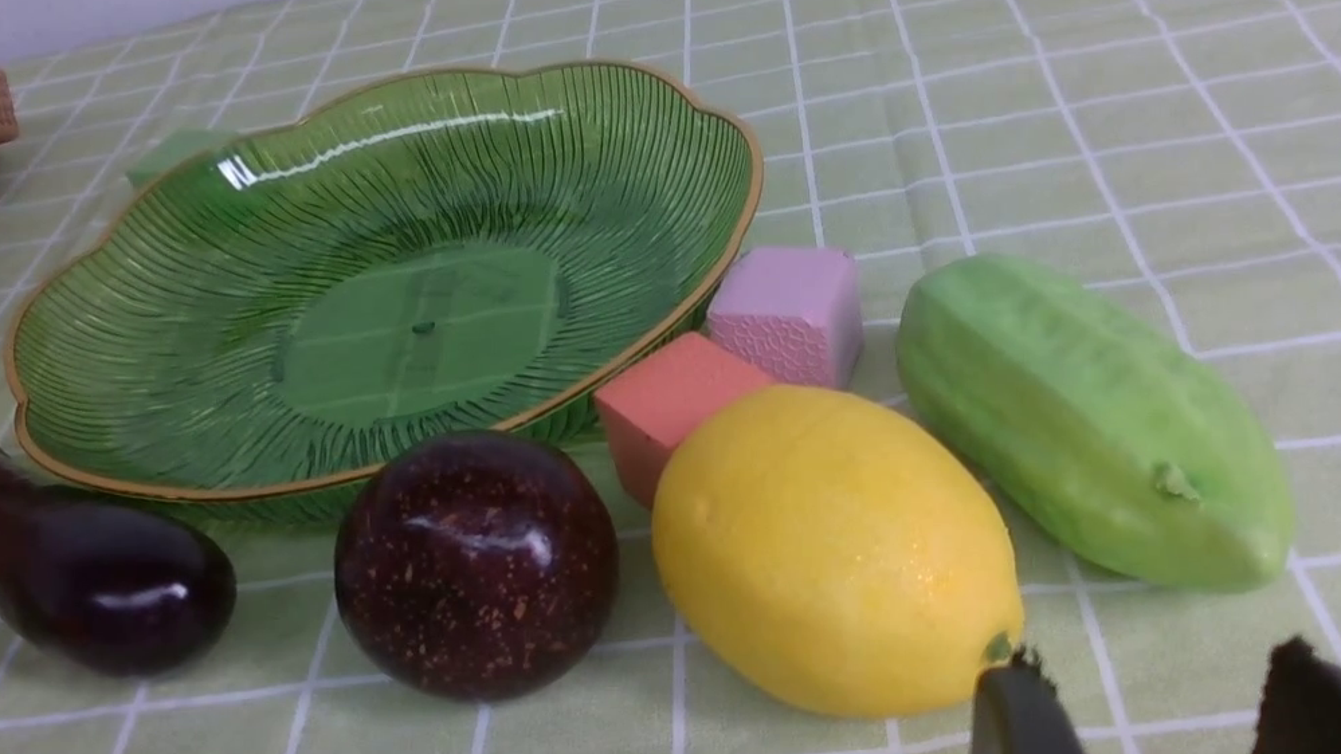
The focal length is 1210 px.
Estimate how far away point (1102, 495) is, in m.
0.28
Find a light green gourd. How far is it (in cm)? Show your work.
Pixel: (1096, 420)
Opposite edges: (1035, 520), (1161, 335)
Size in the image = √((1161 - 1035)² + (520 - 335)²) = 224 px
Real size ≈ 5.4 cm
Distance from the camera = focal length · real size / size in the image = 1210 · 5.4 / 224 = 29.2 cm
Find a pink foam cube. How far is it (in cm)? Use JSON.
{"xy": [785, 306], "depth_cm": 35.0}
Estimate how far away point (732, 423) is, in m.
0.28
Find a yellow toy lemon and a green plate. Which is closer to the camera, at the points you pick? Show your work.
Yellow toy lemon: at (832, 550), depth ≈ 25.3 cm
Green plate: at (385, 279), depth ≈ 47.2 cm
Comparison: 25.3 < 47.2
Answer: yellow toy lemon
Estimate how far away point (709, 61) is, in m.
0.58
